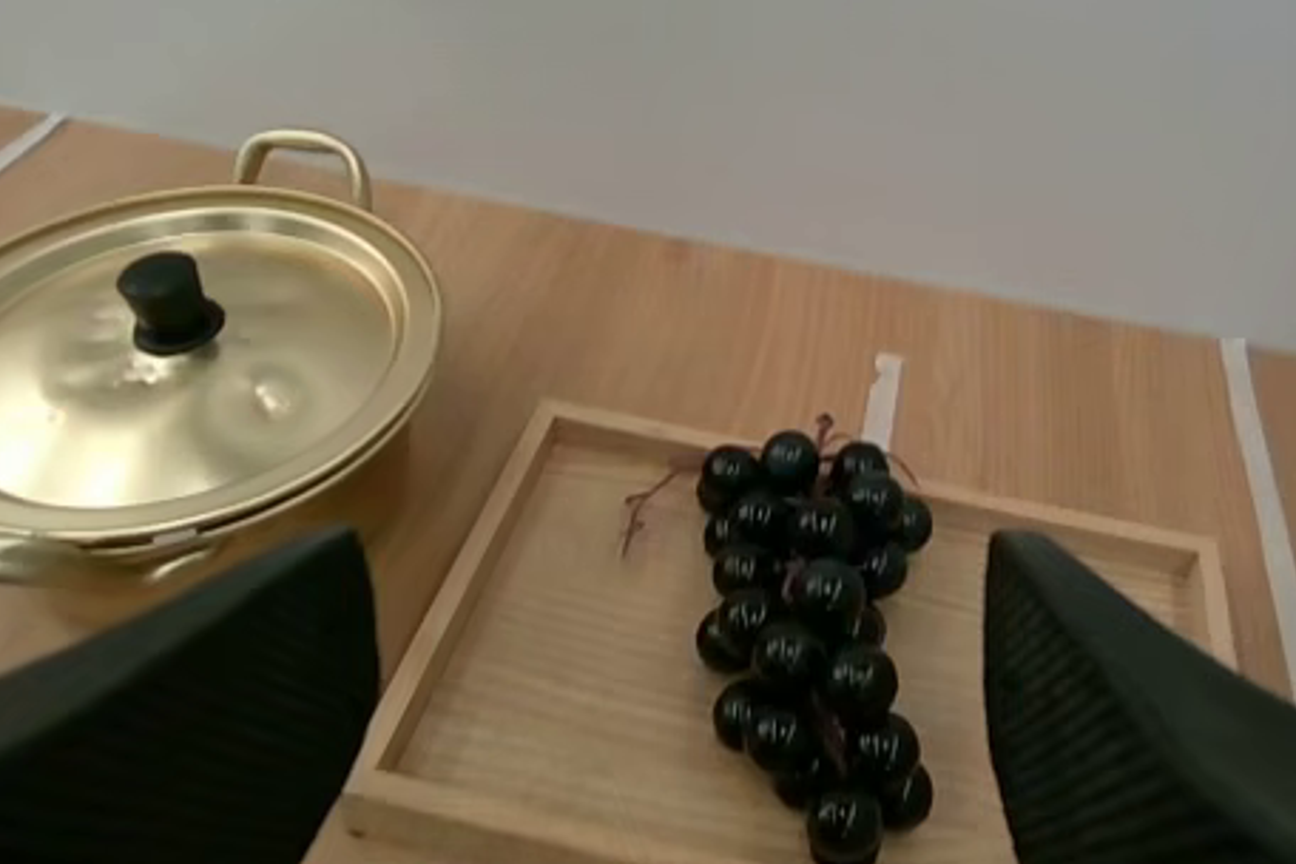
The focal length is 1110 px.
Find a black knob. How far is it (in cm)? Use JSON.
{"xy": [160, 285], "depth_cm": 33.7}
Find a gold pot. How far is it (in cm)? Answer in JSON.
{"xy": [166, 368], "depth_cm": 34.4}
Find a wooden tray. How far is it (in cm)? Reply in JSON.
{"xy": [541, 740], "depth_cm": 33.3}
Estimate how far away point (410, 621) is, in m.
0.368
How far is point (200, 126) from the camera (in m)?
0.563
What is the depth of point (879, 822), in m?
0.292
